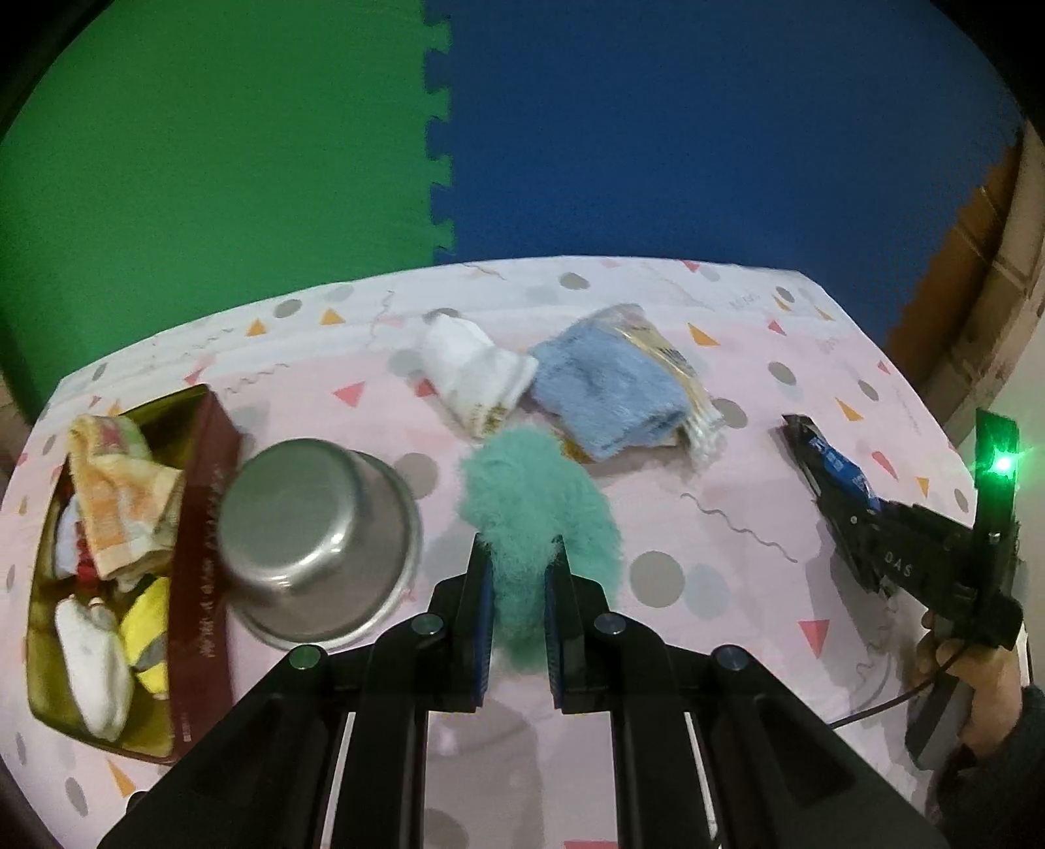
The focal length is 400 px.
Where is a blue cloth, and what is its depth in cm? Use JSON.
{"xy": [611, 396], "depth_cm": 20.6}
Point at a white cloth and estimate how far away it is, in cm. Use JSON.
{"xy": [481, 379], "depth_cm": 23.6}
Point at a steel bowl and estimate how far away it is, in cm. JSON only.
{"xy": [317, 523], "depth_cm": 16.8}
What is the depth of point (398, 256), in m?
0.388
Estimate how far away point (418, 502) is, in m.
0.224
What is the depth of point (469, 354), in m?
0.249
